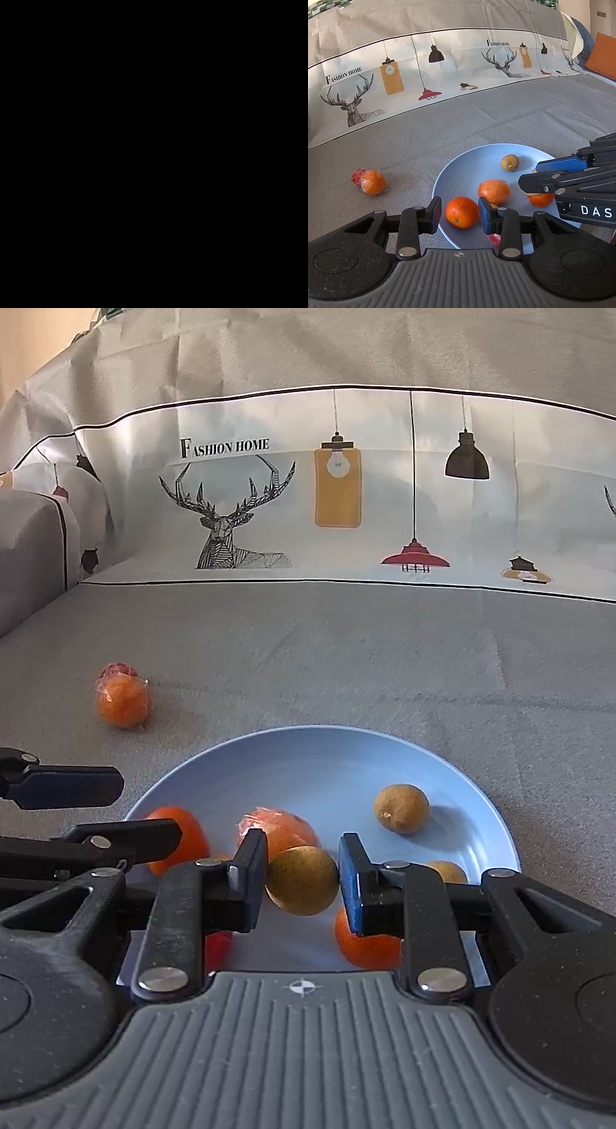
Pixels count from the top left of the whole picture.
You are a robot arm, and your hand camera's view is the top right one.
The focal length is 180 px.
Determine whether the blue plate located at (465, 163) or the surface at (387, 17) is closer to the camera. blue plate located at (465, 163)
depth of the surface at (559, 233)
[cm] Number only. 7.3
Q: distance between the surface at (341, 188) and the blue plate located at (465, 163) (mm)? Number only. 225
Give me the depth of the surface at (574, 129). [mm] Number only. 359
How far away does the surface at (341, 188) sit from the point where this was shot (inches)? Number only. 10.1
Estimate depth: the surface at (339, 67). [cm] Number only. 41.0
